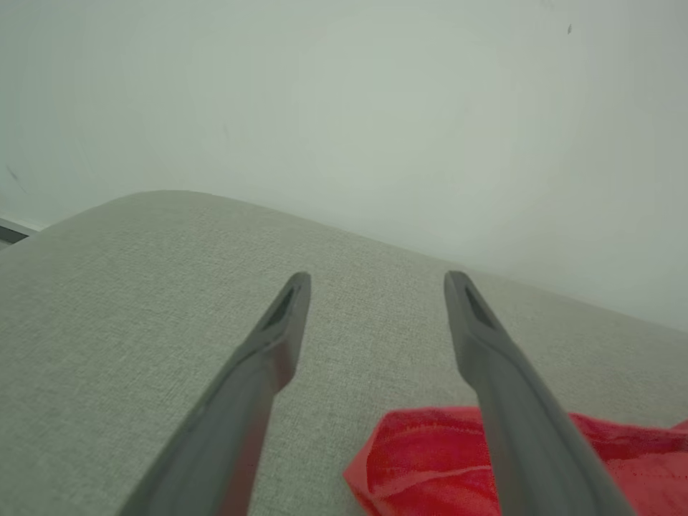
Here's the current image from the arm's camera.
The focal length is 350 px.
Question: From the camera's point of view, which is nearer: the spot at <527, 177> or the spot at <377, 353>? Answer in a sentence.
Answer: It looks like the spot at <377, 353> is nearer.

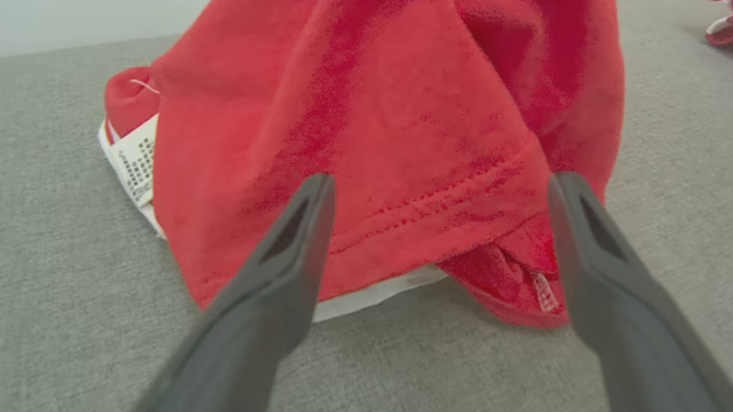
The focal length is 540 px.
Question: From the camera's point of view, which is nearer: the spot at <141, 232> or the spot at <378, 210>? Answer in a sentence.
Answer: It looks like the spot at <378, 210> is nearer.

